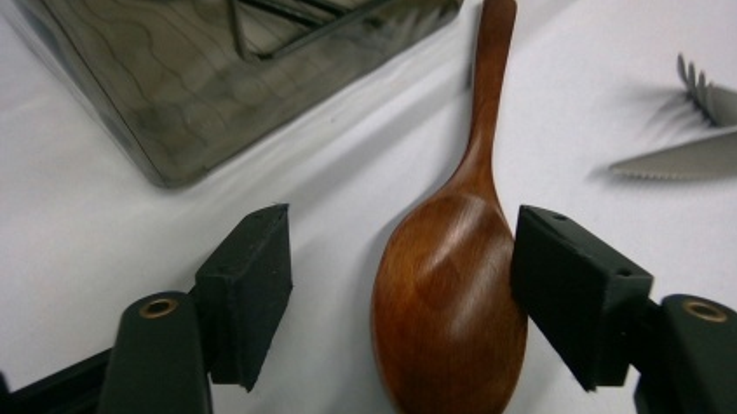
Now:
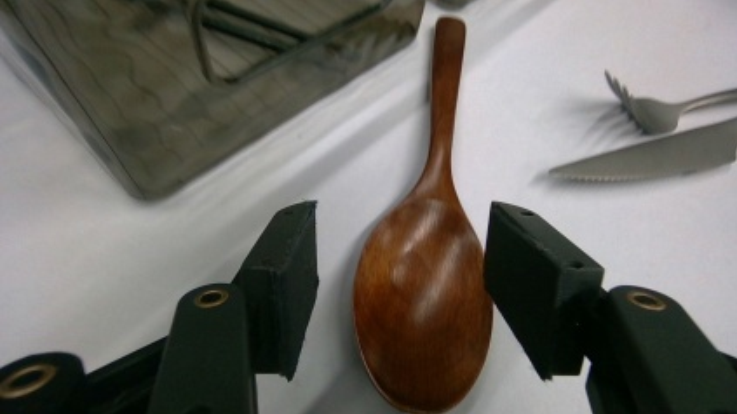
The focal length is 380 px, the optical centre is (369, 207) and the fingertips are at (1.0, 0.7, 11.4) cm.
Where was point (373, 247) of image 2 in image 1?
[399, 243]
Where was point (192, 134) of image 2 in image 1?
[218, 117]
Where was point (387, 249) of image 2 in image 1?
[414, 246]
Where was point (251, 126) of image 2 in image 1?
[282, 108]
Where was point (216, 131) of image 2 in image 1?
[244, 113]
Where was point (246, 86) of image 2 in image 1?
[277, 63]
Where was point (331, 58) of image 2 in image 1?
[369, 34]
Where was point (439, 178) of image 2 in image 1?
[477, 172]
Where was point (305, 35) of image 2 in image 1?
[340, 8]
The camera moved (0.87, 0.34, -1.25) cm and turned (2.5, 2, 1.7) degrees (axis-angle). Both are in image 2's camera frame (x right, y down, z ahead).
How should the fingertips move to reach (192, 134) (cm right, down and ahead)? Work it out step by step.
In image 1: (218, 117)
Lens distortion: small
Without the rotation = (218, 117) rotated by (-2.5, -2, -1.7) degrees = (201, 138)
Disparity in x = 201 - 192 = 9 px, too small to triangulate
Depth ≈ 11.9 cm
Right of the camera = (x - centre x) · depth / focal length = (192 - 369) · 11.9 / 380 = -5.5 cm
Down from the camera = (y - centre y) · depth / focal length = (134 - 207) · 11.9 / 380 = -2.3 cm
From the fingertips = (right, down, depth) - fingertips = (-5.5, -2.3, 11.9) - (1.0, 0.7, 11.4) = (-6.5, -3.0, 0.5) cm
Between the fingers? no
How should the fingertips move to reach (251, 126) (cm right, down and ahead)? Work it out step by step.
In image 1: (282, 108)
Lens distortion: small
Without the rotation = (282, 108) rotated by (-2.5, -2, -1.7) degrees = (266, 128)
Disparity in x = 266 - 251 = 15 px
Pixels from centre = 266 - 369 = -103 px
Depth = (focal length · move right - pixels from centre · move ahead) / disparity = (380 · 0.87 - (-103) · (-1.25)) / 15 = (330.6 - 128.75) / 15 = 201.85 / 15 = 13.5 cm
Right of the camera = (x - centre x) · depth / focal length = (251 - 369) · 13.5 / 380 = -4.2 cm
Down from the camera = (y - centre y) · depth / focal length = (126 - 207) · 13.5 / 380 = -2.9 cm
From the fingertips = (right, down, depth) - fingertips = (-4.2, -2.9, 13.5) - (1.0, 0.7, 11.4) = (-5.2, -3.6, 2.1) cm
Between the fingers? no
